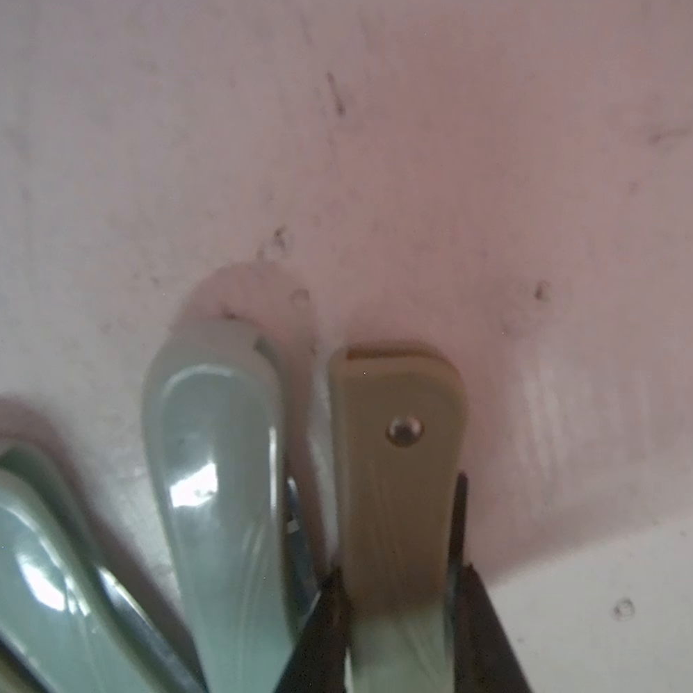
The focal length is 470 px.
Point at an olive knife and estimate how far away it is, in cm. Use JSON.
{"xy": [399, 450], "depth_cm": 7.5}
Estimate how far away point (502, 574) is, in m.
0.097
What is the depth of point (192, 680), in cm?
10.1
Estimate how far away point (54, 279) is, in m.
0.071
